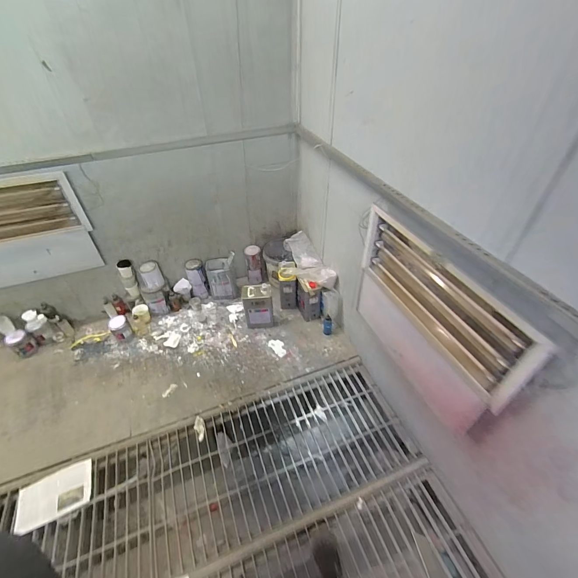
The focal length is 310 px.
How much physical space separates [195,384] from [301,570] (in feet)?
2.901

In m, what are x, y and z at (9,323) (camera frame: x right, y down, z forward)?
(-1.461, 0.182, 1.615)

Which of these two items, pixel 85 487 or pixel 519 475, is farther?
pixel 85 487

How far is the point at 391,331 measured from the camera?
1.228m

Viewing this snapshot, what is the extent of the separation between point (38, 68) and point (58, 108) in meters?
0.130

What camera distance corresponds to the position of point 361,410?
1.515 metres

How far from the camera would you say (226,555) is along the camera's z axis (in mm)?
1107

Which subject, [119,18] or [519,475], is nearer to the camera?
[519,475]

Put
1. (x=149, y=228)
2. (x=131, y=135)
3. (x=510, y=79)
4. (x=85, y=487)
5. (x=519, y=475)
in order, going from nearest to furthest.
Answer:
(x=510, y=79)
(x=519, y=475)
(x=85, y=487)
(x=131, y=135)
(x=149, y=228)

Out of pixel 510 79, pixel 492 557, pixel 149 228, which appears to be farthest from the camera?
pixel 149 228

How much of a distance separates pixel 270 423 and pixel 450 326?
944mm

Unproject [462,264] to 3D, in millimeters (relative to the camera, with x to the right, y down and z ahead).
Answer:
(474, -66, 844)

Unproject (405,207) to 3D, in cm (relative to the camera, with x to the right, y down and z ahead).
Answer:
(37.3, -26.2, 98.7)

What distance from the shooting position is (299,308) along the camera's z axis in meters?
1.891

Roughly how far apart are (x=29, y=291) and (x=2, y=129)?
2.692 feet

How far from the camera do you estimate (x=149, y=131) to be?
1429 mm

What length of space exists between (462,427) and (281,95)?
1.647 meters

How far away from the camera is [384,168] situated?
1.100m

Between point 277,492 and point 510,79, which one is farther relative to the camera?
point 277,492

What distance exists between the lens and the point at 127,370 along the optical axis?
165.4 centimetres

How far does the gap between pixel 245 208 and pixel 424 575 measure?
1.820 meters

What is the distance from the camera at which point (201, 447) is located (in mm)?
1383

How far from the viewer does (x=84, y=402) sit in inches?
59.77
